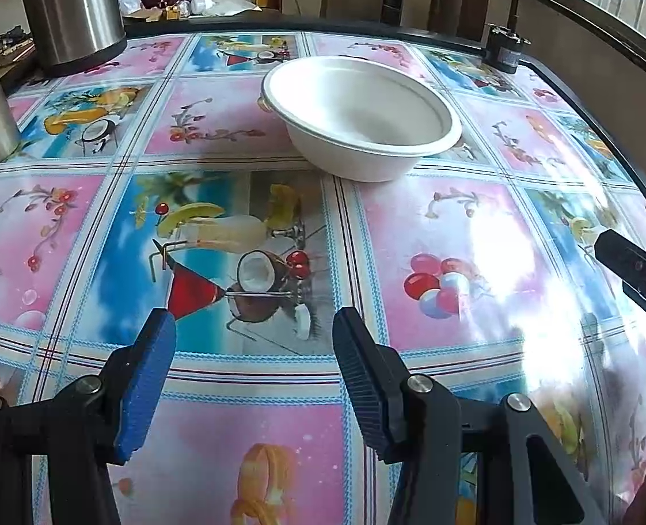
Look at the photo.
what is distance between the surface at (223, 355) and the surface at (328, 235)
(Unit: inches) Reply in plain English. As the crow flies, the surface at (223, 355) to the surface at (328, 235) is 3.3 inches.
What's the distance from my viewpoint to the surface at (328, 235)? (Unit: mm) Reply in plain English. From the lens, the surface at (328, 235) is about 192 millimeters away.
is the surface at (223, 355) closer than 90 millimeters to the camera no
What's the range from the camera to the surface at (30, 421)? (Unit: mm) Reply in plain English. The range from the camera to the surface at (30, 421) is 55 millimeters.
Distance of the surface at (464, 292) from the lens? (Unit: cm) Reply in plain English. The surface at (464, 292) sits 18.2 centimeters from the camera.
